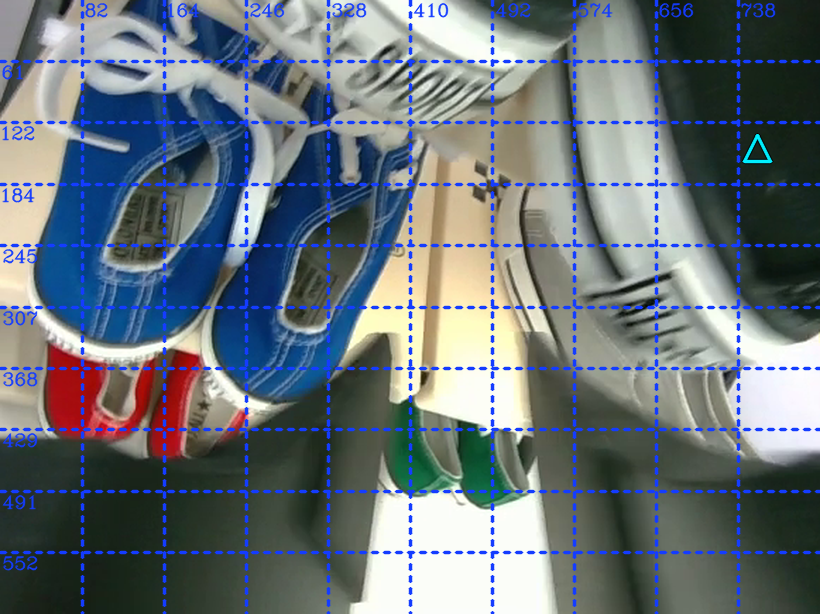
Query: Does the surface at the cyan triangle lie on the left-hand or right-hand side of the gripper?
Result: right
